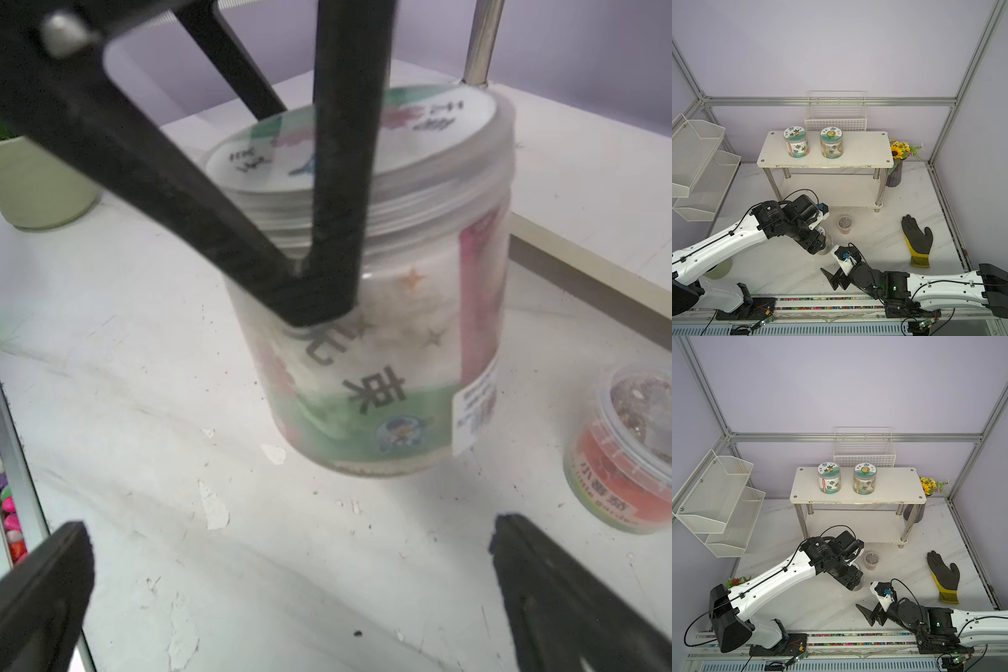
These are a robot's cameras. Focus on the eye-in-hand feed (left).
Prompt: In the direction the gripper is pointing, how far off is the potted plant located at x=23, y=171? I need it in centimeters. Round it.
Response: 34 cm

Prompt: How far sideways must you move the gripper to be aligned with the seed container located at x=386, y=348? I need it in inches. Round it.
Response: right by 1 in

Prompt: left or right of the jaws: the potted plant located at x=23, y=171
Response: left

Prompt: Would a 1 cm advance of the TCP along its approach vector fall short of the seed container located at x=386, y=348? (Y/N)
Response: Y

